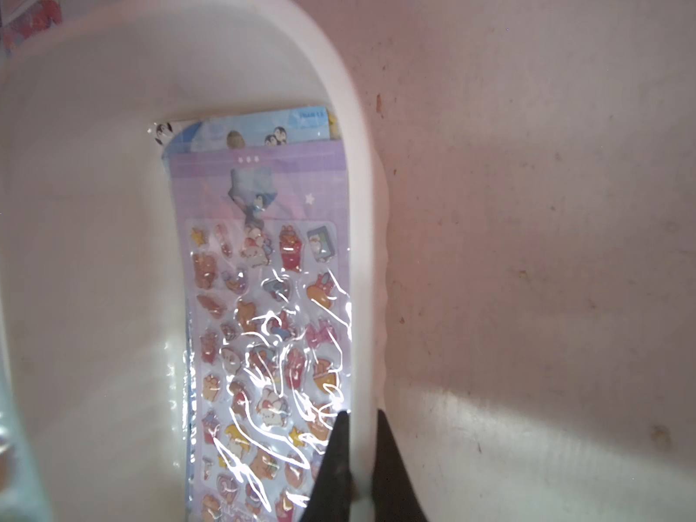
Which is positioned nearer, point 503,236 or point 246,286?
point 503,236

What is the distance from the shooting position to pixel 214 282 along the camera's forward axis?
0.15 meters

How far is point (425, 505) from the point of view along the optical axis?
13.4cm

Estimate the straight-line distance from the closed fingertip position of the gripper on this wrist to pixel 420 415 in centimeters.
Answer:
4.9

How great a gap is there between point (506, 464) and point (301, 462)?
9.2 cm

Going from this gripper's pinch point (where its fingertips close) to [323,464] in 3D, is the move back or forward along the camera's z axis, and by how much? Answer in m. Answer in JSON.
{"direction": "back", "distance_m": 0.024}

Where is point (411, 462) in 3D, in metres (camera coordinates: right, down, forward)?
(0.030, 0.087, 0.135)

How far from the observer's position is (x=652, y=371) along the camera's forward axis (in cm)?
9.5

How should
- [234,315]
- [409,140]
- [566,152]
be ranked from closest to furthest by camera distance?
[566,152], [409,140], [234,315]

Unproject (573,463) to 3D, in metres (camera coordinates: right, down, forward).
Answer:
(0.085, 0.071, 0.107)

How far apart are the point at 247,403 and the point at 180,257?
77mm

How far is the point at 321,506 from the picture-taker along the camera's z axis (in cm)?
6.0

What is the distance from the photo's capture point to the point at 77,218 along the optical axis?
13.7 cm

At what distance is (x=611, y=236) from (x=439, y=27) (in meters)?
0.10

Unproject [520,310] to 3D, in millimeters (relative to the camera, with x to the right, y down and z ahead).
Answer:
(67, 18, 111)

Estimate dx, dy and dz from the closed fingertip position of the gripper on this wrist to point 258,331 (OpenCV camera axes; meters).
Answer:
(-0.047, -0.019, 0.047)

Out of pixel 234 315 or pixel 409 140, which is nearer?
pixel 409 140

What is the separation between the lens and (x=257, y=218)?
5.19 inches

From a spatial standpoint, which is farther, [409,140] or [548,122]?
[409,140]

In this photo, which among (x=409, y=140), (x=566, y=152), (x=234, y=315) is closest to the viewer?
(x=566, y=152)

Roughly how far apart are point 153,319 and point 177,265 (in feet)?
0.10

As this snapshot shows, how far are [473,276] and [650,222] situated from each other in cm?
5.7

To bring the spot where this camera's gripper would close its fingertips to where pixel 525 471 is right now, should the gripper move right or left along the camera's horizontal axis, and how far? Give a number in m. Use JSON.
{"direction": "right", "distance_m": 0.067}

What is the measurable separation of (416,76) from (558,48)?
0.05 meters

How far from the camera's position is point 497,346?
0.12m

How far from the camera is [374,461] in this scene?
0.07 metres

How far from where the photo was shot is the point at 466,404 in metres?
0.12
